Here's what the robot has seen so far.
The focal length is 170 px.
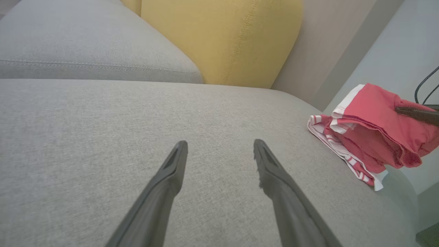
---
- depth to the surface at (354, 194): 9.7 inches
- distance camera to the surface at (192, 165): 7.0 inches
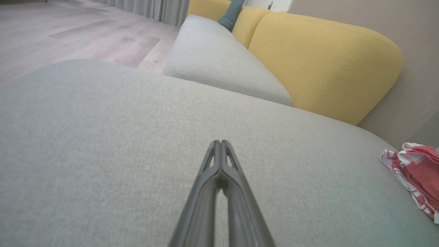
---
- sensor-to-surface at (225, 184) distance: 3.0 inches
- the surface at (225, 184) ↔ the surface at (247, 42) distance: 70.5 inches
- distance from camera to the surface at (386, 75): 24.2 inches
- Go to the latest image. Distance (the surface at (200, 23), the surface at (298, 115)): 67.0 inches
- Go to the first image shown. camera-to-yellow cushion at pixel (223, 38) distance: 21.9 inches
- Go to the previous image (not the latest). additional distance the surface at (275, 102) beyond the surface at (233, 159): 9.6 inches
